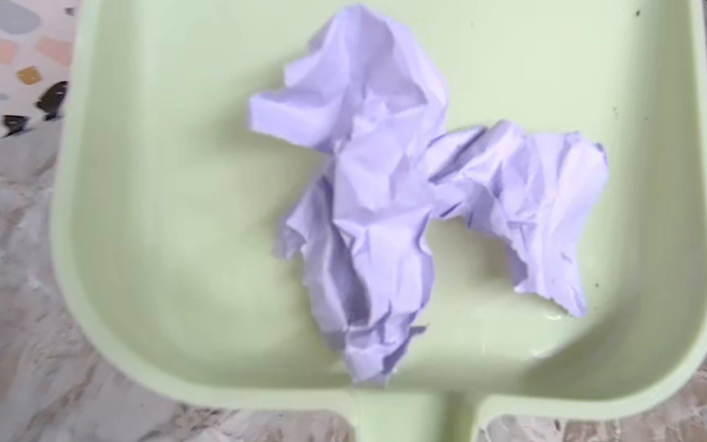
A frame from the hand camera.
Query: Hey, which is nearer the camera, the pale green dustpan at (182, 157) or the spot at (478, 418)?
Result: the spot at (478, 418)
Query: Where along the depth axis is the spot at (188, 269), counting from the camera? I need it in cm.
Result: 11.8 centimeters
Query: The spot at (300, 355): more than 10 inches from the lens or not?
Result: no
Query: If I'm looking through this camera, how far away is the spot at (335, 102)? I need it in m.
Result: 0.124 meters
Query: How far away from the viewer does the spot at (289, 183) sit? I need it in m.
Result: 0.123 meters
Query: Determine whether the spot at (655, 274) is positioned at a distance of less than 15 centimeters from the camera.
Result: yes
